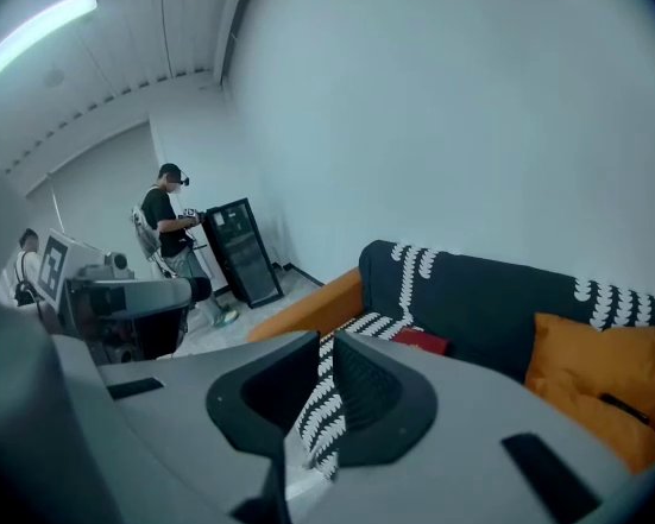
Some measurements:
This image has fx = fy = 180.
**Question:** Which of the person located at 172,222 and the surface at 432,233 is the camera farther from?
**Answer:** the person located at 172,222

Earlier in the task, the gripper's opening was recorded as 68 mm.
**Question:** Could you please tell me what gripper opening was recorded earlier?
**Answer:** 68 mm.

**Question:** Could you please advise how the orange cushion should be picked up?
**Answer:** Pinch a soft edge and lift gently.

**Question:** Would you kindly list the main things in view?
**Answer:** Sofa, cushion, patterned cover, people, black cabinet, robotic equipment, ceiling light.

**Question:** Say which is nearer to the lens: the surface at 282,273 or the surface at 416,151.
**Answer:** the surface at 416,151

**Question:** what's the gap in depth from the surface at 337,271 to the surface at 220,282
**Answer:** 757 mm

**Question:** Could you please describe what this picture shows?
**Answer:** A wide-angle view from a gripper shows a room with pale walls, a sofa with a dark patterned cover and an orange cushion, and people in the background, one of them standing by a black glass-fronted cabinet.

